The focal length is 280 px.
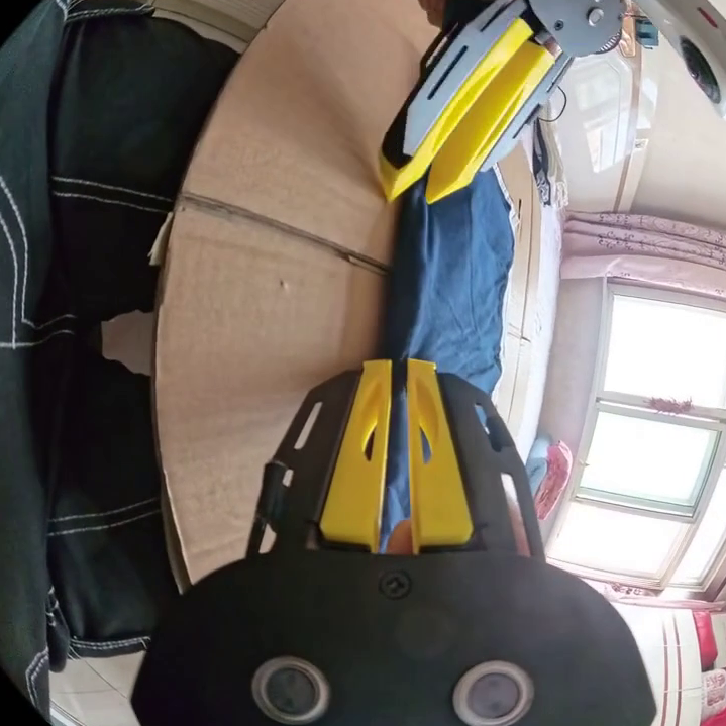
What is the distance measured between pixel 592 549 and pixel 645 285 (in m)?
3.352

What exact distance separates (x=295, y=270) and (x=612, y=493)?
4.041m

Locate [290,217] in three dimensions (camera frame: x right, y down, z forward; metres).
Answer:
(-0.054, -0.103, 0.185)

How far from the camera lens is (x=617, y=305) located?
7.937ft

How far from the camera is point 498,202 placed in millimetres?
414

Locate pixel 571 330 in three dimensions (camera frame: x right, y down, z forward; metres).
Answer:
(2.260, -0.359, 2.550)

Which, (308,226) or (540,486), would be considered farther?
(540,486)

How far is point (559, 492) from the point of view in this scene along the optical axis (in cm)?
216.1

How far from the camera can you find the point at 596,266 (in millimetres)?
2182

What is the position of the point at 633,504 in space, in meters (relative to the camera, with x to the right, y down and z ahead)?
(3.149, 1.716, 2.103)

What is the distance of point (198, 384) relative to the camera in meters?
0.161

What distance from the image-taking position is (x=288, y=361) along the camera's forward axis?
210mm

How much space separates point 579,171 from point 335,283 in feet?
8.996

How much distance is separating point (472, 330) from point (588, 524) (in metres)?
3.891

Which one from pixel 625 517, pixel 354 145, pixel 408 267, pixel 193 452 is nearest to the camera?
pixel 193 452

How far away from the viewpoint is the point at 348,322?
0.251 metres

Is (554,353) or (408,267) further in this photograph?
(554,353)

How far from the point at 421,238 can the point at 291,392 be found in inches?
7.47

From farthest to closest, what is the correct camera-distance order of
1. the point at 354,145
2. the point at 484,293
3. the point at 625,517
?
the point at 625,517 > the point at 484,293 > the point at 354,145

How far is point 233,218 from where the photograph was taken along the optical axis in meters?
0.159

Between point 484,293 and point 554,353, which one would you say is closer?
point 484,293

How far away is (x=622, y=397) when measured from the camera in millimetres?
2373

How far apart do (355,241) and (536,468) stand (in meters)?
2.735
